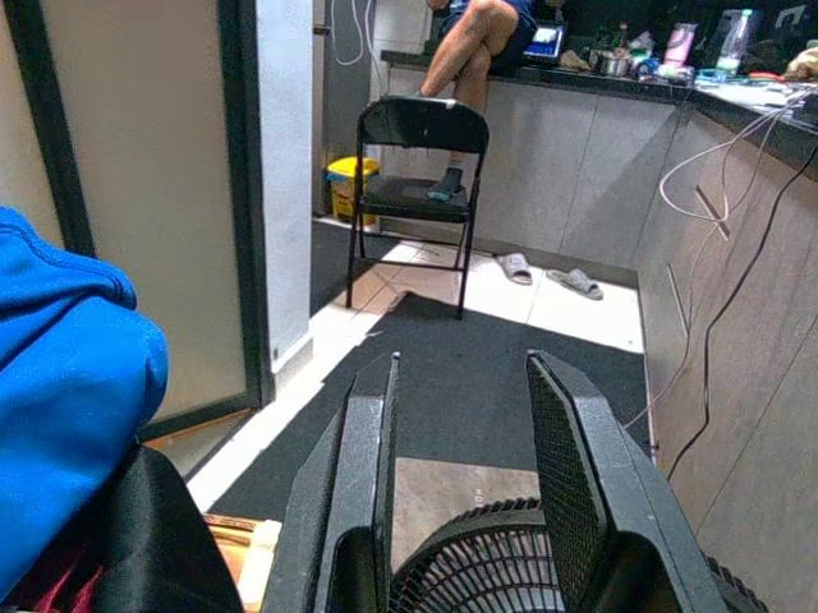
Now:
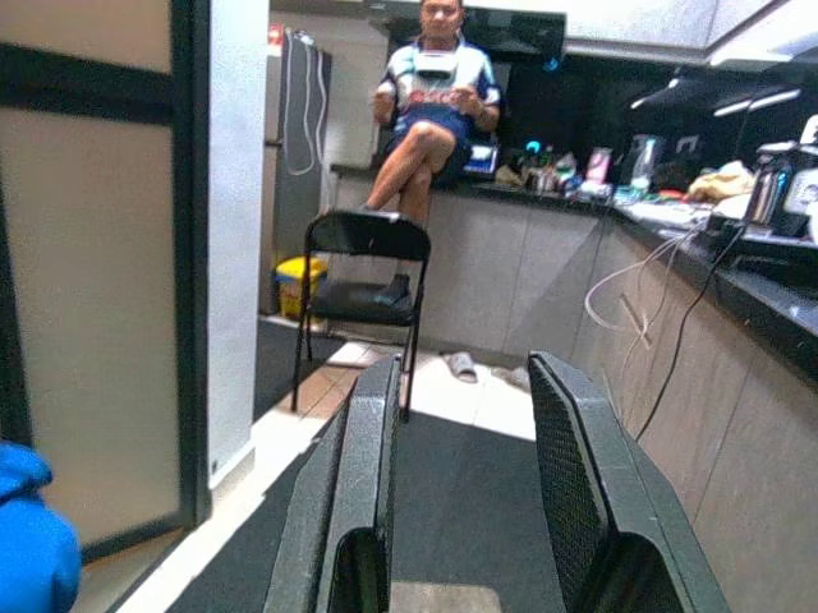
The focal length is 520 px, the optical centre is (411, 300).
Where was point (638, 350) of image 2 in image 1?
[713, 244]
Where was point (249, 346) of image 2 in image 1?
[305, 238]
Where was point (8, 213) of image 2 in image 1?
[61, 89]
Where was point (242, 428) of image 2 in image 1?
[300, 319]
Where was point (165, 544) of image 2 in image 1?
[235, 421]
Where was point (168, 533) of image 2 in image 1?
[236, 411]
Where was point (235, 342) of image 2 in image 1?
[291, 233]
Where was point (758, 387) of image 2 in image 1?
out of view
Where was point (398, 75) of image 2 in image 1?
out of view
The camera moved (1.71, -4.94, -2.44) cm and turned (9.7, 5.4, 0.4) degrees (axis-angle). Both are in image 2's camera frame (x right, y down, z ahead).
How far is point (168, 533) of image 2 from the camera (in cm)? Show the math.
Same point in image 1: (236, 411)
Lens distortion: small
Corrected for the turn = (236, 411) rotated by (-9.7, -5.4, -0.4) degrees = (169, 515)
Disparity in y = 515 - 533 = -18 px
Pixels from centre = 515 - 300 = 215 px
Depth = (focal length * move down - pixels from centre * move ahead) / disparity = (520 * (-4.94) - 215 * (-2.44)) / (-18) = (-2568.8 - (-524.6)) / (-18) = -2044.2 / (-18) = 113.6 cm
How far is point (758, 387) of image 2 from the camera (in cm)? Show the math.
Same point in image 1: out of view, so can't triangulate
Depth: about 65.6 cm
